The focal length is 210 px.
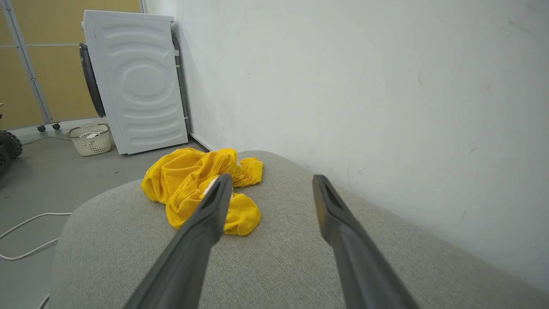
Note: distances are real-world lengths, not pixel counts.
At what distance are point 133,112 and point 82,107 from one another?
1.076m

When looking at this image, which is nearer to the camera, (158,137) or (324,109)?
(324,109)

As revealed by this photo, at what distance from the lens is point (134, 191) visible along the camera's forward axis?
450 millimetres

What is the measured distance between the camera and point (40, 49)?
1.701 meters

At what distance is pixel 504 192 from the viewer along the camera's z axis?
13.05 inches

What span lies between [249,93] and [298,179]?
543 millimetres

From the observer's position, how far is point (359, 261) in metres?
0.062

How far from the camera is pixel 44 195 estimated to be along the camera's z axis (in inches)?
42.65

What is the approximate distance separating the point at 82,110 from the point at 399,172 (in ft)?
8.734

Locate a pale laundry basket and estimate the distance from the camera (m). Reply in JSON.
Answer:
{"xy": [90, 139], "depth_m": 1.454}

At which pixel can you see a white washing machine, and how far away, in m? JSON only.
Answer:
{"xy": [137, 81], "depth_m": 1.382}

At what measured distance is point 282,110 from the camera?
0.760m

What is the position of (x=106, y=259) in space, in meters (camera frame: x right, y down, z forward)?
(-0.234, 0.150, 0.292)

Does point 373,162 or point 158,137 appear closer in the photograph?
point 373,162

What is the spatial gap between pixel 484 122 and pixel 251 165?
0.435 meters

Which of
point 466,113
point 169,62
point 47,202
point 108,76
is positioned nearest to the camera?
point 466,113

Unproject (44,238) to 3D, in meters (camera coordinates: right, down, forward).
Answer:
(-0.914, 0.342, 0.806)

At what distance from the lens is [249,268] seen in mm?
259

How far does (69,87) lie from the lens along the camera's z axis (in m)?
1.904
